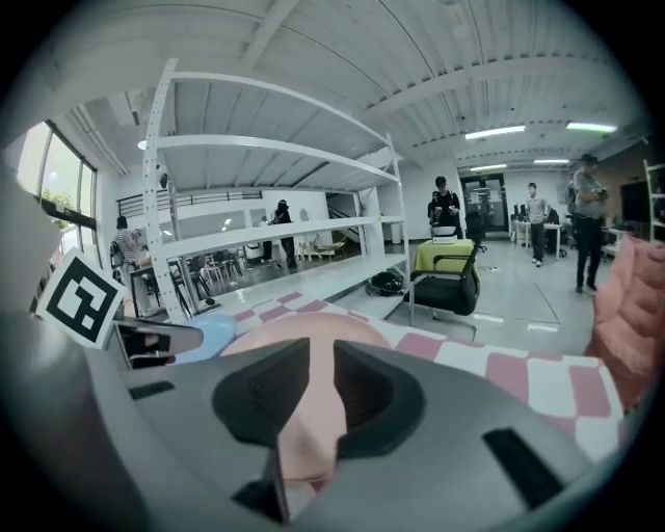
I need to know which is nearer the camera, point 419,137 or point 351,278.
point 351,278
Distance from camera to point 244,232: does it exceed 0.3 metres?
yes
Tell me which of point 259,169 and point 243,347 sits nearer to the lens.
point 243,347
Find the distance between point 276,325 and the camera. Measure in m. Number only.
0.282
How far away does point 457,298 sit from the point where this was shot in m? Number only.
0.787
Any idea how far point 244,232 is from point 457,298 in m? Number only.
1.207
